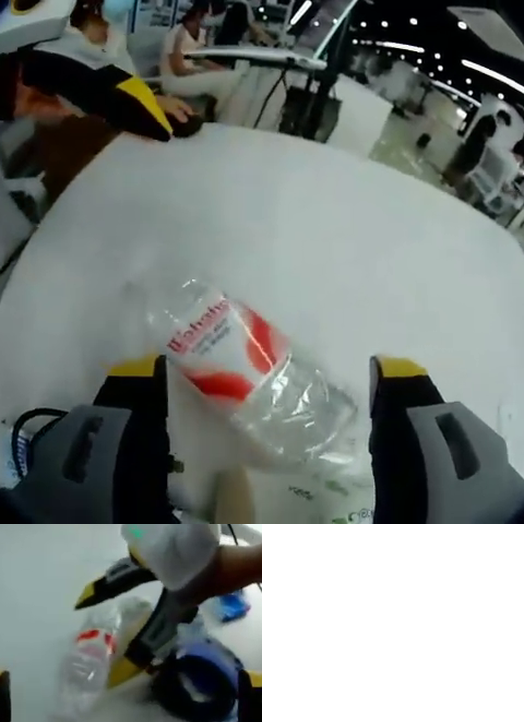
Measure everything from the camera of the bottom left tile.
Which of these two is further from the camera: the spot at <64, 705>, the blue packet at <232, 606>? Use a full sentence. Between the spot at <64, 705> and the blue packet at <232, 606>, the more distant from the lens is the blue packet at <232, 606>.
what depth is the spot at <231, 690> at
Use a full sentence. The z-distance from the camera to the spot at <231, 690> is 244 millimeters.
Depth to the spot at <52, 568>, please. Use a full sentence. The spot at <52, 568> sits 434 millimeters from the camera.
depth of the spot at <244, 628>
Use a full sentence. In camera coordinates, the spot at <244, 628> has a depth of 408 millimeters.
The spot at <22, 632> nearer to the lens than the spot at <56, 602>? Yes
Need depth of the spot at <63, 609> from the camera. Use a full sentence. The distance between the lens and the spot at <63, 609> is 333 millimeters.
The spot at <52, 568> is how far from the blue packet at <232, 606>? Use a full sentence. The distance separating the blue packet at <232, 606> and the spot at <52, 568> is roughly 456 millimeters.
